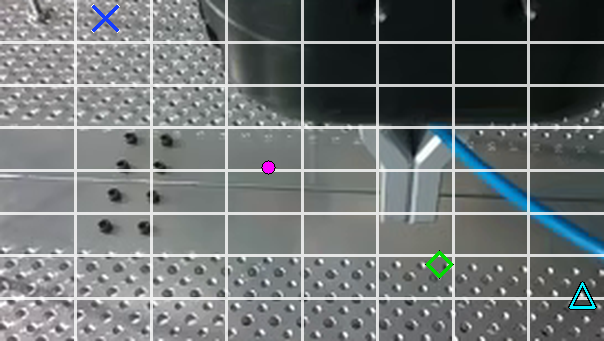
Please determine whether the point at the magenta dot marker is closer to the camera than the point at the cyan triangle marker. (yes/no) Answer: no
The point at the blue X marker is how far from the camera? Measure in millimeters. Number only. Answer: 698
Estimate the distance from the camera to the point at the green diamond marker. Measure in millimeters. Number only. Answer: 520
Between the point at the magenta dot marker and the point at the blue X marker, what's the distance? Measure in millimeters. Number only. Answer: 254
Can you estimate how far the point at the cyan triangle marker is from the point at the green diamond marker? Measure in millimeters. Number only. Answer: 111
